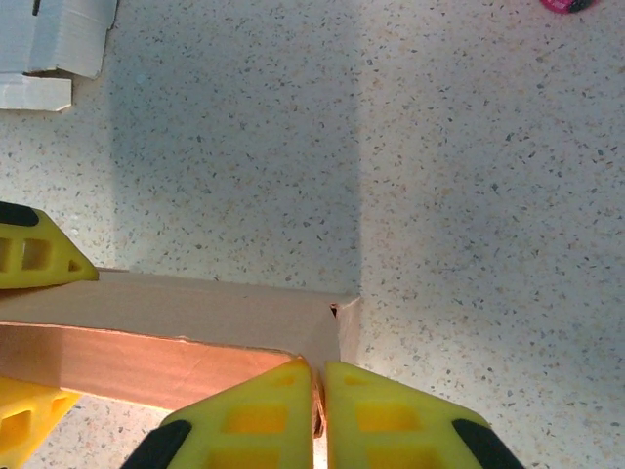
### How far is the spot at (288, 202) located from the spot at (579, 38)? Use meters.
0.198 meters.

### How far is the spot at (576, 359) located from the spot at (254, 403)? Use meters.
0.192 meters.

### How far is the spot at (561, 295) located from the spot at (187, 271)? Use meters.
0.215 meters.

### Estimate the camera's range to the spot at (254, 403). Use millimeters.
71 millimeters.

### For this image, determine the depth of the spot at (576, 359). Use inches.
7.6 inches.

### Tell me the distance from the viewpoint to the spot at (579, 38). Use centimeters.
22.4 centimeters.

